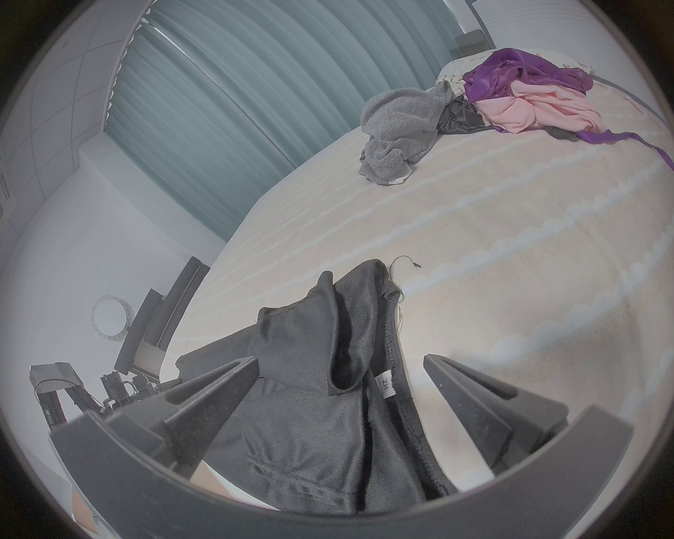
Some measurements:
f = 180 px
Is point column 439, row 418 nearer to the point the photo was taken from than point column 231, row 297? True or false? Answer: true
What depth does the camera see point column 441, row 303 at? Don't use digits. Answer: thirteen centimetres
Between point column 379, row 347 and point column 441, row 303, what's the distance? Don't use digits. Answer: six centimetres
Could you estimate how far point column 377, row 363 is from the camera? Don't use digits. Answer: thirteen centimetres
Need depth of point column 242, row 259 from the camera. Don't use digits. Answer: fifty-nine centimetres
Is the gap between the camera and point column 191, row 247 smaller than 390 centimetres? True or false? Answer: true
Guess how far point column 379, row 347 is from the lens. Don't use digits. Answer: fourteen centimetres
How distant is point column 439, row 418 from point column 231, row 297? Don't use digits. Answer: fifty centimetres
